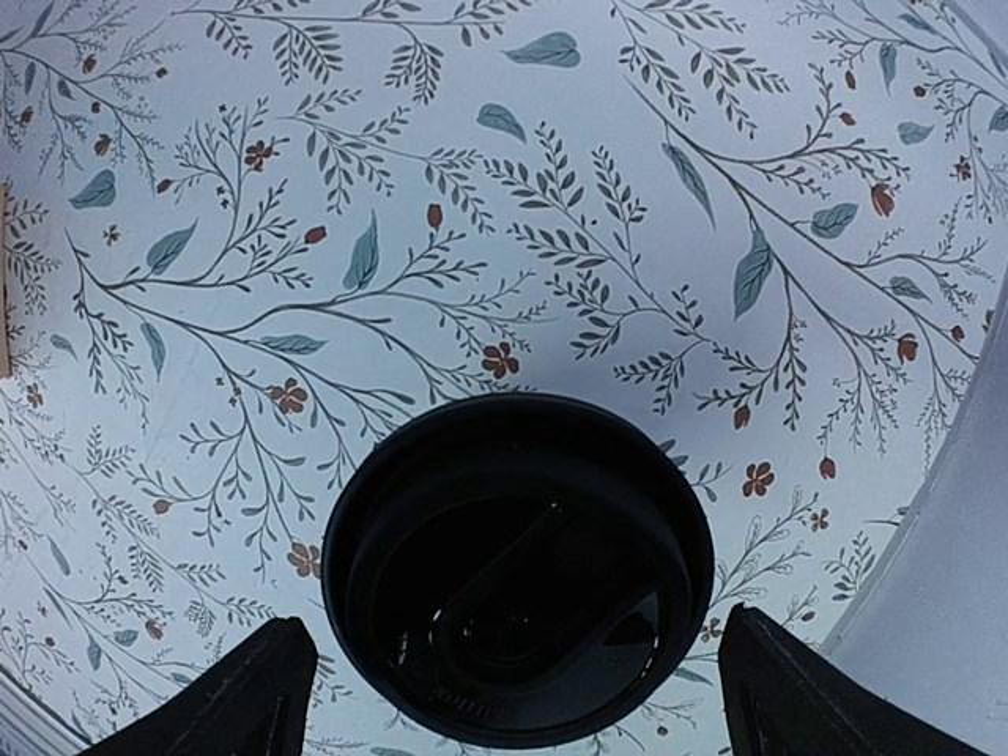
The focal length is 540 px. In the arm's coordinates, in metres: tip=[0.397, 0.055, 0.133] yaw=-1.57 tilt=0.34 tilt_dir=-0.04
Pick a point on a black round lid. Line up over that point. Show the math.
Black round lid: pixel (518, 569)
Going straight down, the gripper lands at: (512, 630)
Offset right in the image ~ 0.001 m
Offset up in the image ~ 0.015 m
Image right, in the arm's axes = (cos(yaw), sin(yaw)) = (cos(-1.57), sin(-1.57)) = (0.001, -1.000)
Image up, in the arm's axes = (-sin(yaw), cos(yaw)) = (1.000, 0.001)
Move = offset right * image right + offset up * image up = 0.001 * (0.001, -1.000) + 0.015 * (1.000, 0.001) = (0.015, -0.001) m
Target = tip + move = (0.397, 0.055) + (0.015, -0.001) = (0.412, 0.054) m
Length of the move = sqrt(0.015**2 + (-0.001)**2) = 0.015 m
Lined up before moving (within 0.02 m)? 0.015 < 0.02, so yes
